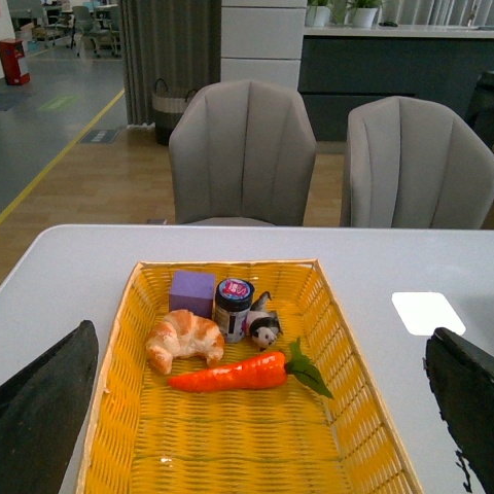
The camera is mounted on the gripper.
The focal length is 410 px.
the yellow tray-basket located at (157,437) in-plane fingertip correction = left by 74 mm; down by 314 mm
the yellow tray-basket axial distance ahead of gripper = 197 mm
